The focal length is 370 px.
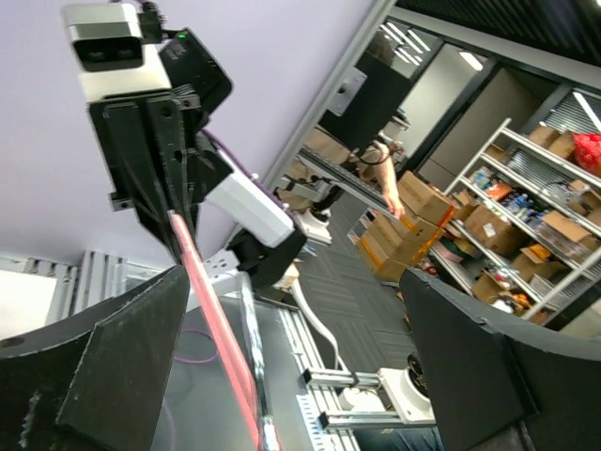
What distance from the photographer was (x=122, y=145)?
0.852ft

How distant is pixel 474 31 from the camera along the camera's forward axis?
4.687 meters

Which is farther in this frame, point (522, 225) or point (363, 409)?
point (522, 225)

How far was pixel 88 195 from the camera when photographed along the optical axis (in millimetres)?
745

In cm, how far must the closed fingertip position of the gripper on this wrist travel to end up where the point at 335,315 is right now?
272.9

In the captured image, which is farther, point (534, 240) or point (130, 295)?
point (534, 240)

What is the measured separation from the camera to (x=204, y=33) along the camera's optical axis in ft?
2.086

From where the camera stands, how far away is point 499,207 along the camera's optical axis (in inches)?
140.31

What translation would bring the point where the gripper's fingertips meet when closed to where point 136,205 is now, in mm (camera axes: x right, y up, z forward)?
(-134, 39, 150)

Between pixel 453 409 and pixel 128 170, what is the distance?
255mm

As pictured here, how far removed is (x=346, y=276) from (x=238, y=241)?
2.962 metres

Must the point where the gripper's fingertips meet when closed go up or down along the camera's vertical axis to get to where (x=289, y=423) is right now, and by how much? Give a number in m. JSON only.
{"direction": "down", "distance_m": 0.386}

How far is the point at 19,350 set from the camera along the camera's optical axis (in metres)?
0.064

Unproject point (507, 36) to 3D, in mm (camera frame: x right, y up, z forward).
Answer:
(2386, 2236, 4200)

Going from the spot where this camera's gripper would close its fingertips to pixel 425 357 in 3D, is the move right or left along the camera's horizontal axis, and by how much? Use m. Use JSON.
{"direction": "right", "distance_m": 0.044}

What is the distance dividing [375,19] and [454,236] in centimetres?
359.9

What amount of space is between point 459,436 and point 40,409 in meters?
0.098

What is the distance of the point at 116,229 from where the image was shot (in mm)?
815

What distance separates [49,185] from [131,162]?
1.894ft

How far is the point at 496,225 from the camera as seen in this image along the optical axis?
3517mm

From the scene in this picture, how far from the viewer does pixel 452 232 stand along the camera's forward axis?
3916mm

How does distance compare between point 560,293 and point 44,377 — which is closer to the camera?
point 44,377

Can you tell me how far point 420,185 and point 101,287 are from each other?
3373 millimetres

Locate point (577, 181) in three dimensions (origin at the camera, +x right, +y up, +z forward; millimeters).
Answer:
(2352, 401, 3083)

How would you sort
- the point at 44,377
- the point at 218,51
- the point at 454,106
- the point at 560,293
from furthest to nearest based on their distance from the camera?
the point at 454,106, the point at 560,293, the point at 218,51, the point at 44,377

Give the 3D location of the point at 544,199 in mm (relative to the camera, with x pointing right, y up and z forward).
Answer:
(2189, 265, 3275)

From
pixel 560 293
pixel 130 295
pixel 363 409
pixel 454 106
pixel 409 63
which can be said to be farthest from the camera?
pixel 409 63
